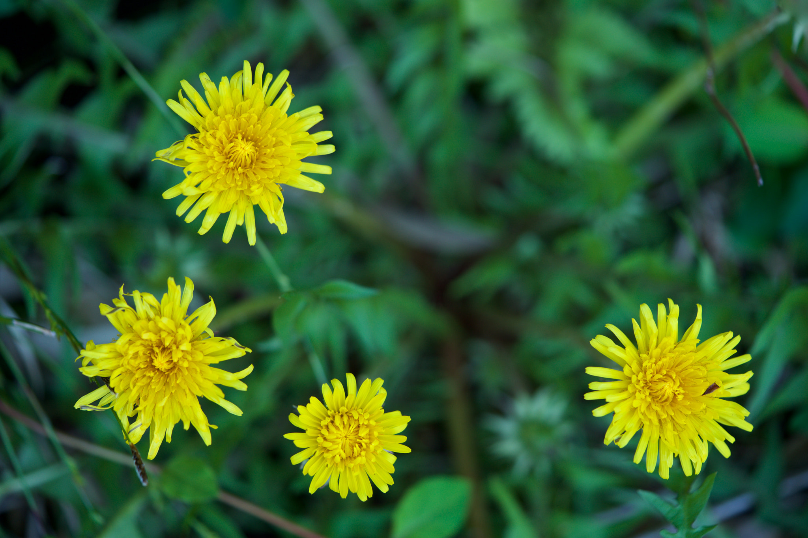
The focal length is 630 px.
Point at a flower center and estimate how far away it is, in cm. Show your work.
Pixel: (158, 348)
Opposite edges: (124, 360), (192, 334)
Apparent size = sqrt((192 - 124)^2 + (360 - 334)^2) = 73 px
Physical size: about 1.6 cm
Depth = focal length * physical size / apparent size = 630 * 1.6 / 73 = 13.8 cm
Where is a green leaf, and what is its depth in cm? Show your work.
Pixel: (343, 290)
Opposite edges: (313, 289), (378, 292)
Apparent size = sqrt((378 - 313)^2 + (292 - 289)^2) = 65 px
Physical size: about 1.5 cm
Depth = focal length * physical size / apparent size = 630 * 1.5 / 65 = 14.5 cm
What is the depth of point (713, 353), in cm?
14.2
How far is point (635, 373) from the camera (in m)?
0.143
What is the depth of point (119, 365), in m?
0.140
